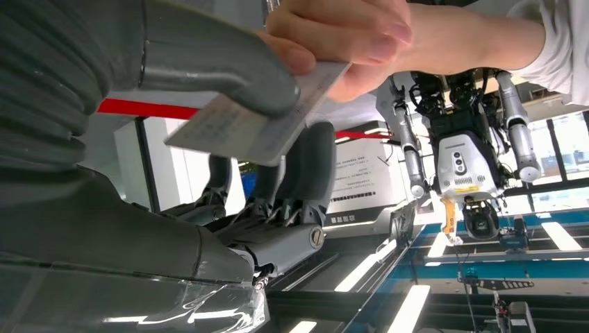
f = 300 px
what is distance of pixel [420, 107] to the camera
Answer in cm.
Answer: Around 186.8 centimeters.
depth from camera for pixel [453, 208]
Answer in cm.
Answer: Around 178.2 centimeters.
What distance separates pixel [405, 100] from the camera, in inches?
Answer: Its depth is about 78.6 inches.
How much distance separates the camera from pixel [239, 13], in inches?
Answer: 54.2 inches from the camera.
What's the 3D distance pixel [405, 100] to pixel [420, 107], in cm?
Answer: It's about 15.8 centimeters.
